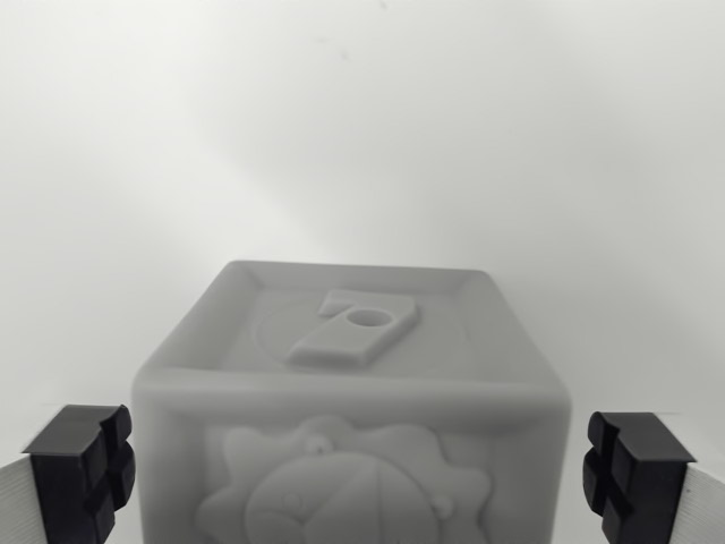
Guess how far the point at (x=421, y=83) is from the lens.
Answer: 11.0 centimeters
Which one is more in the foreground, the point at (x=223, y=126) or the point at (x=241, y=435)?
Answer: the point at (x=241, y=435)
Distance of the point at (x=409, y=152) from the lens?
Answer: 11.4 centimeters
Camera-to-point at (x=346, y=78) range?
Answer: 11.0 centimeters
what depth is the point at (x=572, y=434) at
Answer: 13.2 centimeters
